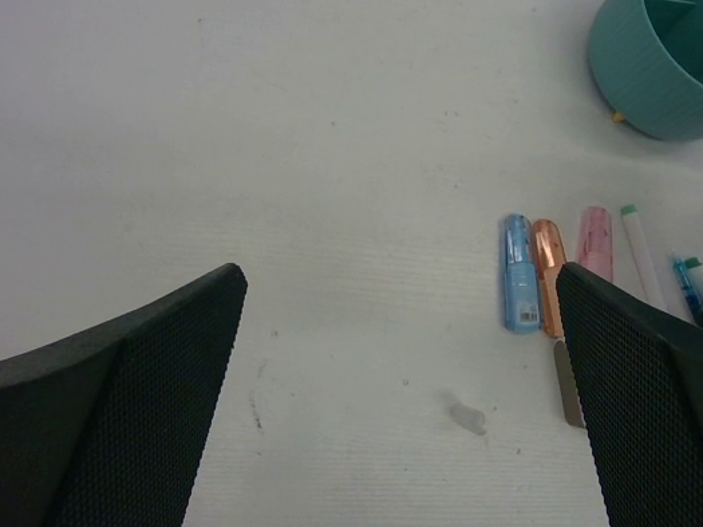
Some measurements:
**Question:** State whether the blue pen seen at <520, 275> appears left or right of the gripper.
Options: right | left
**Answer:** right

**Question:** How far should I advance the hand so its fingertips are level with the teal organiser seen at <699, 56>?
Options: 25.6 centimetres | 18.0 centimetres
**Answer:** 25.6 centimetres

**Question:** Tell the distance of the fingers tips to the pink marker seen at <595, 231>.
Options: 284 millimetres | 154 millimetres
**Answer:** 284 millimetres

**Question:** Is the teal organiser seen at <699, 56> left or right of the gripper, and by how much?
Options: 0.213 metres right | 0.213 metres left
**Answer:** 0.213 metres right

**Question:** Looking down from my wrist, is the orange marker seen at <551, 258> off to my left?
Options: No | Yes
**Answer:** No

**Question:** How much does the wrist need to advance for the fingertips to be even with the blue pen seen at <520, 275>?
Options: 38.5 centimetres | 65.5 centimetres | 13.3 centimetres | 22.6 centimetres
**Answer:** 13.3 centimetres

